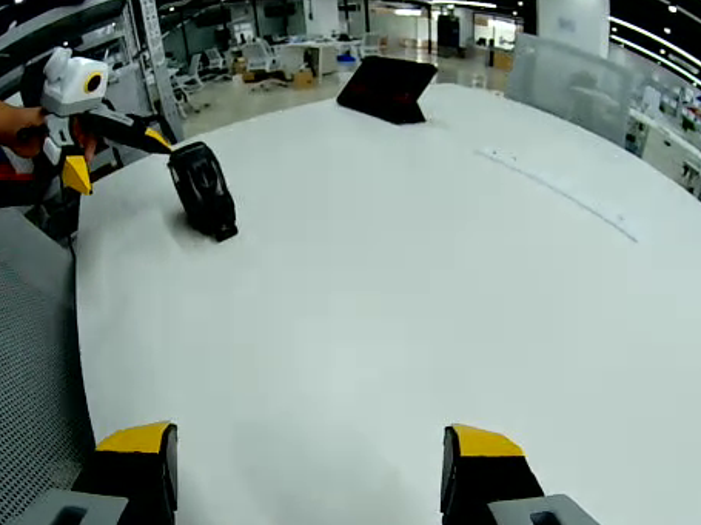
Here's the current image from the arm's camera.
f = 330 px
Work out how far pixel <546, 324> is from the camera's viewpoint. It's about 23 centimeters away.
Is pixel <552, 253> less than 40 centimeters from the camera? Yes.
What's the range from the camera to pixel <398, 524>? Estimated at 13 centimeters.
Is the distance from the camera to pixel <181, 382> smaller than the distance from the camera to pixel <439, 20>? Yes.
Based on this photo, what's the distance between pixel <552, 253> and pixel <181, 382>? Around 35 centimeters, point to point.
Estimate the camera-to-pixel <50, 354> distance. 18 centimeters or so.
